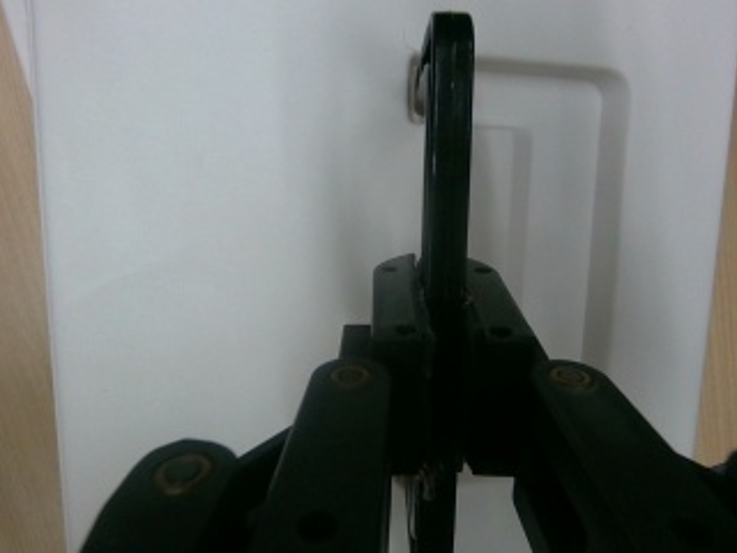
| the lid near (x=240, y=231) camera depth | 0.182 meters |
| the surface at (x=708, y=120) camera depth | 0.188 meters |
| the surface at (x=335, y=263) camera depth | 0.185 meters |
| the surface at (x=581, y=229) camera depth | 0.196 meters |
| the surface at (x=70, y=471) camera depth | 0.193 meters |
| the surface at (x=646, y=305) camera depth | 0.200 meters |
